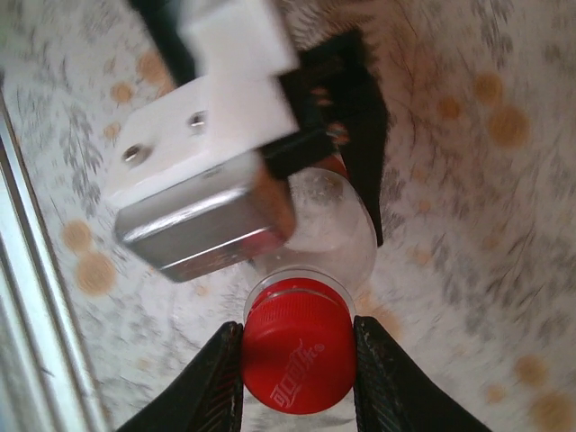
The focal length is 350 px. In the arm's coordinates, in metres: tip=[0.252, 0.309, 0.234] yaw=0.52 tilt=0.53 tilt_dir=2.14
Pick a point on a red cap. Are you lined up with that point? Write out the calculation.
Red cap: at (299, 346)
Where the gripper would land: (301, 268)
Gap right in the picture: about 0.001 m
Gap up in the picture: about 0.002 m
Picture right, in the arm's axes = (cos(yaw), sin(yaw)) = (cos(0.52), sin(0.52)) = (0.868, 0.497)
Picture up, in the arm's axes = (-sin(yaw), cos(yaw)) = (-0.497, 0.868)
Move = gap right * picture right + gap up * picture up = 0.001 * (0.868, 0.497) + 0.002 * (-0.497, 0.868) = (0.000, 0.002) m
New position = tip + move = (0.252, 0.309) + (0.000, 0.002) = (0.252, 0.311) m
Length of the move = sqrt(0.000^2 + 0.002^2) = 0.002 m
Lined up (within 0.02 m)? 0.002 < 0.02, so yes
